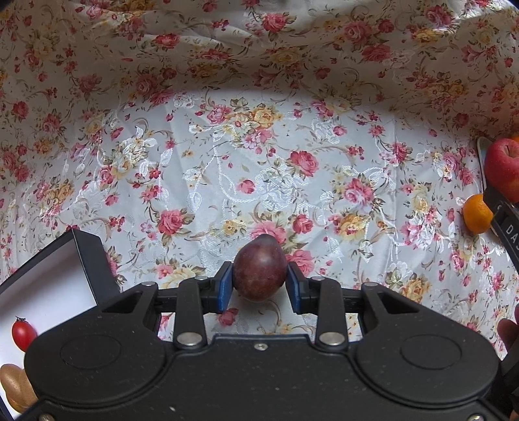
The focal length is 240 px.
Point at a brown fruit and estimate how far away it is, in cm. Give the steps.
Pixel: (260, 265)
Edges: (234, 287), (284, 253)
Apparent size = sqrt((284 - 234)^2 + (287 - 253)^2) = 60 px
Actual size: about 3.5 cm
Distance from the camera = focal length * actual size / apparent size = 240 * 3.5 / 60 = 14.0 cm
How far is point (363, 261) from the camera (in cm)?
18.4
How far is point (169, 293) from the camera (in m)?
0.094
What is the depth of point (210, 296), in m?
0.100
